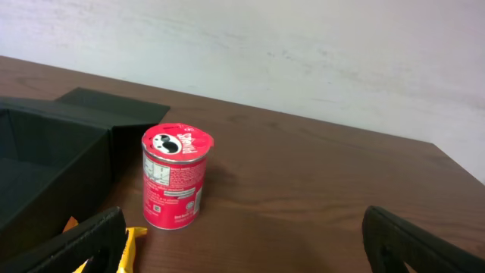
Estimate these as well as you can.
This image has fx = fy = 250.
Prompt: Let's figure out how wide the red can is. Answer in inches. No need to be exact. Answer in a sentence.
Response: A gripper closing on the red can needs an opening of about 2 inches.

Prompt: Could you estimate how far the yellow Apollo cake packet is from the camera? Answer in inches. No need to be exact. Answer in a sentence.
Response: Relative to the camera, the yellow Apollo cake packet sits at a depth of 10 inches.

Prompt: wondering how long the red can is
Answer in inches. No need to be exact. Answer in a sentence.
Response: The longest visible dimension of the red can is 5 inches.

